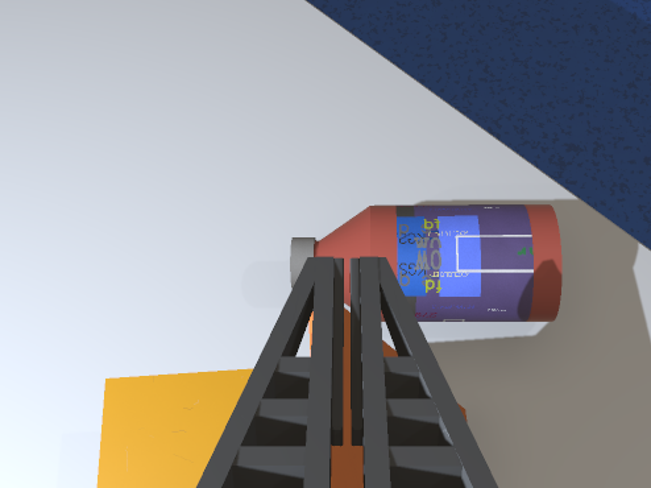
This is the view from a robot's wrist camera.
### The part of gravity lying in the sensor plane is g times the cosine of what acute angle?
64°

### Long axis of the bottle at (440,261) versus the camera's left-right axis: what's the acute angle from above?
1°

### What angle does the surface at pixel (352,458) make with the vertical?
21°

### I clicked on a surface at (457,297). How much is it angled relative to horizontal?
60°

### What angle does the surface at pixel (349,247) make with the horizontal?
35°

